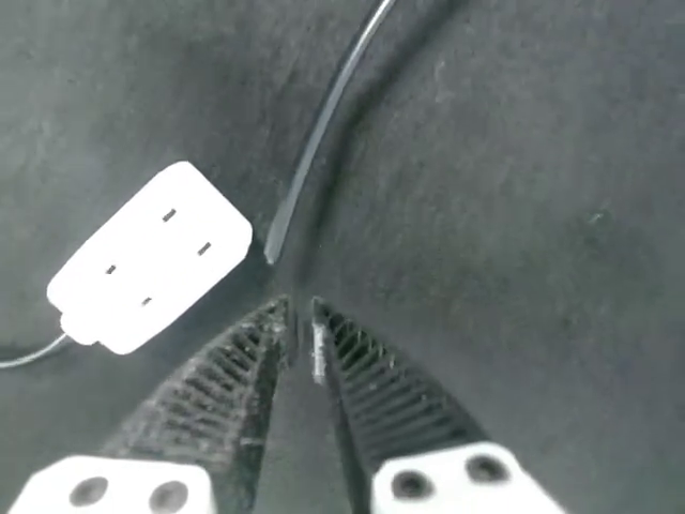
Looking at the white outlet socket at (151, 258) and the surface at (670, 356), the one further back is the surface at (670, 356).
The camera sees the surface at (333, 308) at a depth of 12.3 cm.
The estimated distance from the surface at (590, 466) to the white outlet socket at (151, 258) is 14.9 cm.
From the surface at (670, 356) to the surface at (583, 286) it is 3.6 cm.
The surface at (34, 487) is at a depth of 7.0 cm.
The z-distance from the camera to the surface at (437, 16) is 12.9 cm.
A straight line from the surface at (34, 487) to the surface at (333, 308) would be 7.1 cm long.
